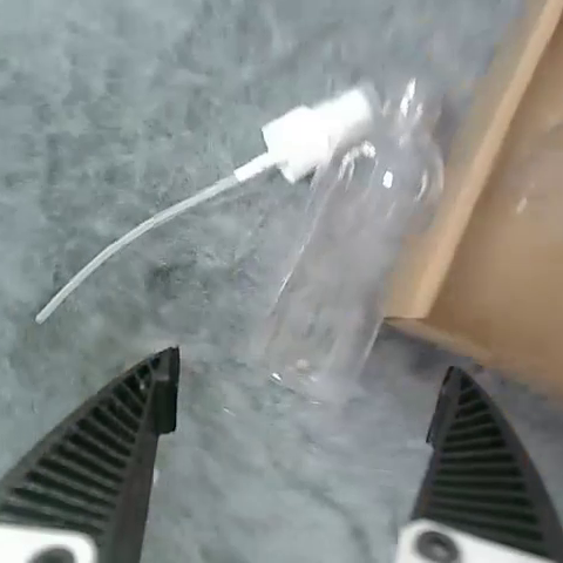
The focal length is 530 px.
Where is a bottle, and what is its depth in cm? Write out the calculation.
Position in the image: (375, 192)
Edges: (292, 388), (420, 83)
Span in the image = √((420 − 292)² + (388 − 83)²) = 331 px
Physical span ≈ 13.1 cm
Distance from the camera = focal length × physical span / span in the image = 530 × 13.1 / 331 = 21.0 cm
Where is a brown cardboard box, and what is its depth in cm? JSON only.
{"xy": [506, 292], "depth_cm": 20.7}
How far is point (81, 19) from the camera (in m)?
0.23
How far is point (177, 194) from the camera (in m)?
0.22
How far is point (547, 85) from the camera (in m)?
0.21
